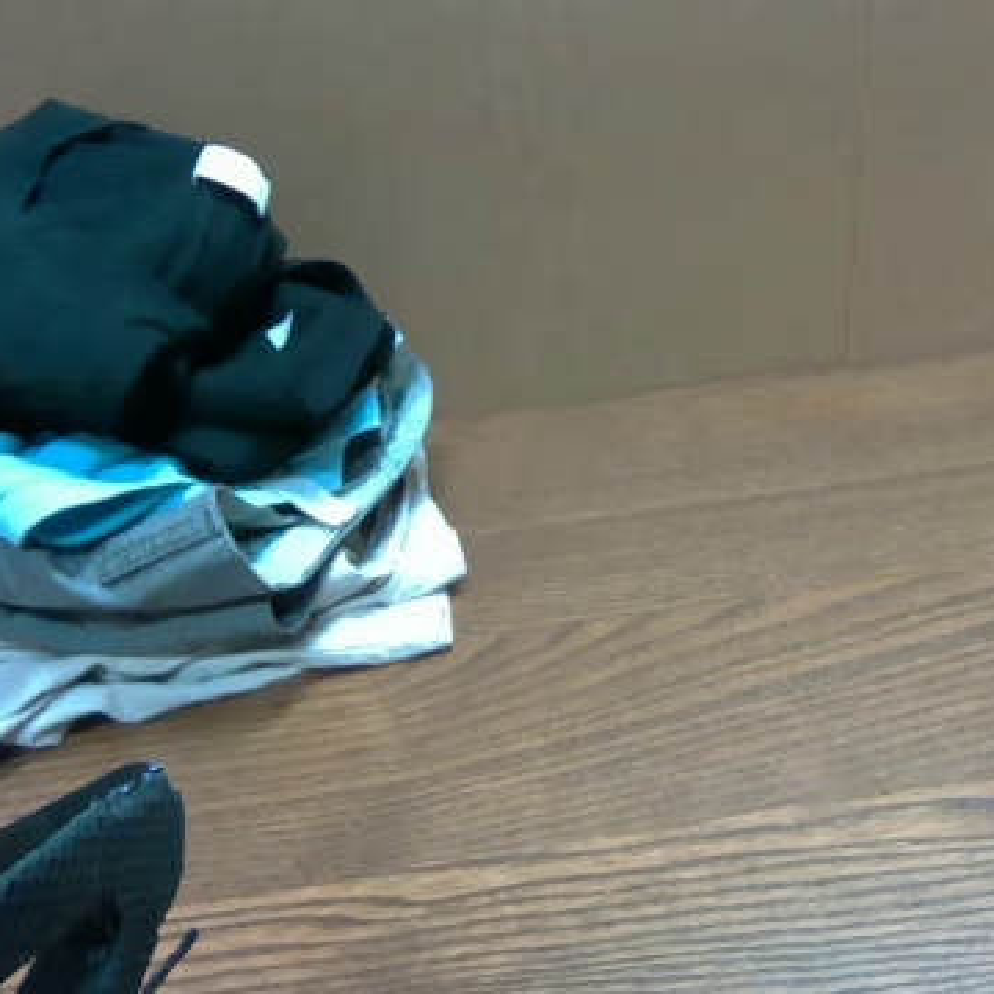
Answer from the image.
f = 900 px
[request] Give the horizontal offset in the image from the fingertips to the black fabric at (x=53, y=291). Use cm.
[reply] 20.6 cm to the left
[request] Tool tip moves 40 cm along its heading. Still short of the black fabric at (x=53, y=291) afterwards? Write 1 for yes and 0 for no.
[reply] 0
